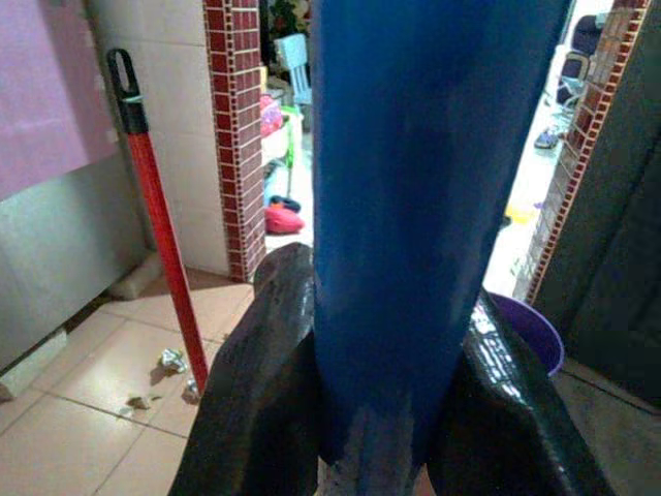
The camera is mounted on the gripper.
What's the camera depth reading for the surface at (97, 355)?
a: 109.2 cm
b: 26.6 cm
c: 53.9 cm
Answer: a
How far apart, point to point, are the surface at (43, 168) and the surface at (82, 91)?
a: 21.9 cm
b: 195.3 cm
c: 45.4 cm
d: 94.2 cm
Answer: a
Assess if the surface at (165, 228) is at a larger distance from the camera than the surface at (82, 91).
a: No
b: Yes
Answer: a
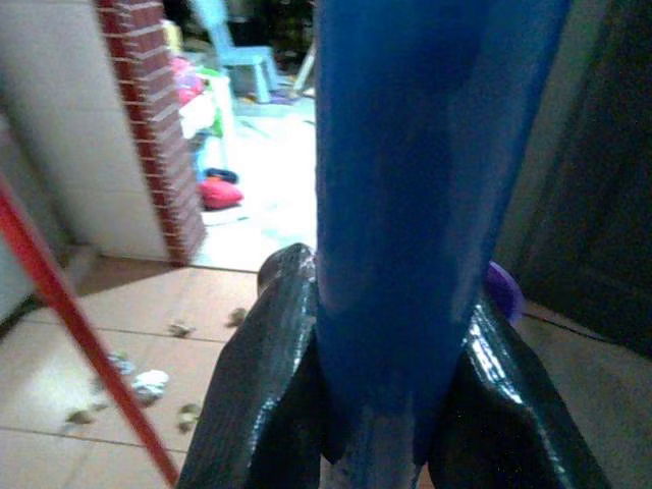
What's the camera depth reading for the surface at (607, 285)?
a: 96.2 cm
b: 177.7 cm
Answer: a
How far apart, point to point, are the surface at (611, 378) and the surface at (607, 285)?
a: 20.9 cm
b: 45.3 cm
Answer: a
Assess if the surface at (163, 139) is at a larger distance from the camera than the surface at (481, 350).
a: Yes
b: No
Answer: a
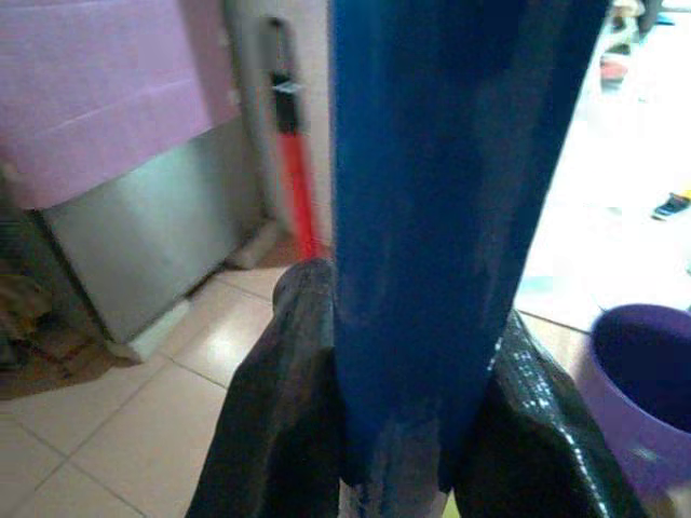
What's the camera depth reading for the surface at (129, 144)?
a: 88.3 cm
b: 143.5 cm
Answer: a
How far apart, point to point, are the surface at (353, 489) and the surface at (129, 144)?
a: 46.2 cm
b: 22.2 cm
c: 96.0 cm
d: 10.7 cm
Answer: c
Assess if the surface at (31, 282) is at a larger distance from the camera than the surface at (69, 18).
a: Yes
b: No
Answer: a
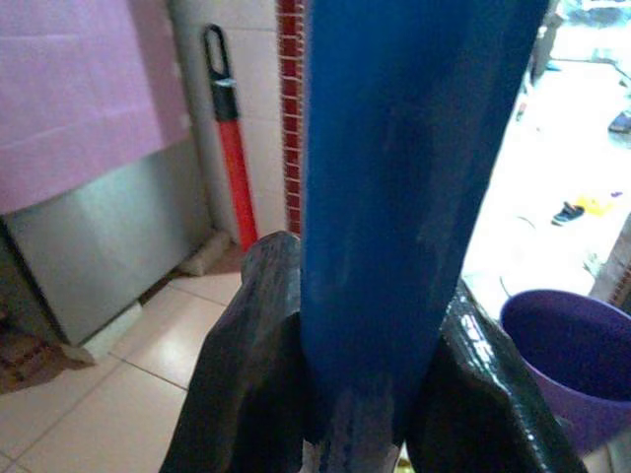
What's the camera depth reading for the surface at (164, 392)?
a: 94.2 cm
b: 175.6 cm
c: 610.1 cm
d: 327.3 cm
Answer: a
How far apart, point to point, are the surface at (109, 47) and the surface at (164, 392)?
a: 29.4 cm
b: 132.6 cm
c: 48.6 cm
d: 80.3 cm
Answer: d
Assess if the surface at (109, 47) is at a larger distance from the camera than the surface at (408, 420).
a: No
b: Yes
Answer: b
